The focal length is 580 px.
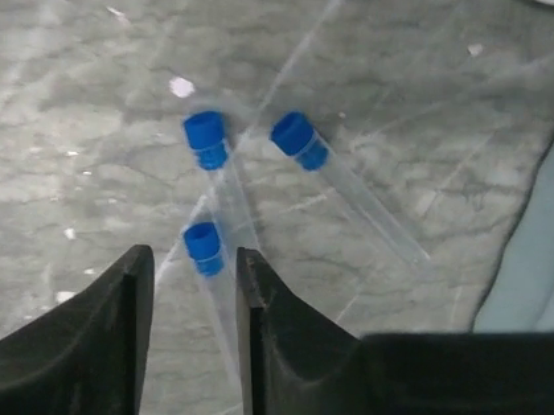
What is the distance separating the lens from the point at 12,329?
0.220 meters

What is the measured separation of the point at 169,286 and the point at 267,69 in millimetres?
92

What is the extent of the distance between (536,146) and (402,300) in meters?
0.078

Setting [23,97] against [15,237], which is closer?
[23,97]

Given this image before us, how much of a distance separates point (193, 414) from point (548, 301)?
150 millimetres

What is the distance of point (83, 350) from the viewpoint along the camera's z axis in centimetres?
7.9

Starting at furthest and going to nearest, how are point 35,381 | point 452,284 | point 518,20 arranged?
point 452,284
point 518,20
point 35,381

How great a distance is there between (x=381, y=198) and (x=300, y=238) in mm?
33

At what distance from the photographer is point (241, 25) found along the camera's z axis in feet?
0.587

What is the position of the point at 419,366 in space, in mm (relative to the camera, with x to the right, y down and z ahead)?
(8, 9, 35)

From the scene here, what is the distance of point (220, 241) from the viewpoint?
0.686ft

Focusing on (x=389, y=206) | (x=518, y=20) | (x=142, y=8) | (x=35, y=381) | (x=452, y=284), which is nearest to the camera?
(x=35, y=381)

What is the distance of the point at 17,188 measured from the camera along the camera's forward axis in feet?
0.631

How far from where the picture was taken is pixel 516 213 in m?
0.229

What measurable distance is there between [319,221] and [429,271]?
0.171ft

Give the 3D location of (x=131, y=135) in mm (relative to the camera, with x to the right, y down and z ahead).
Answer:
(-50, -24, 190)

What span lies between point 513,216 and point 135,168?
144 millimetres

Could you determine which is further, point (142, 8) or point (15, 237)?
point (15, 237)

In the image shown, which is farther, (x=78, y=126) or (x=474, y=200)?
(x=474, y=200)

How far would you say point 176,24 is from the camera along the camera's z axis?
0.176 m

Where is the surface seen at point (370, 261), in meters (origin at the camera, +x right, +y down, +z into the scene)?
(0.036, 0.021, 0.229)

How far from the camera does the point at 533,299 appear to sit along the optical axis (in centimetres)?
20.9

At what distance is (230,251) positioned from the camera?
0.713 feet
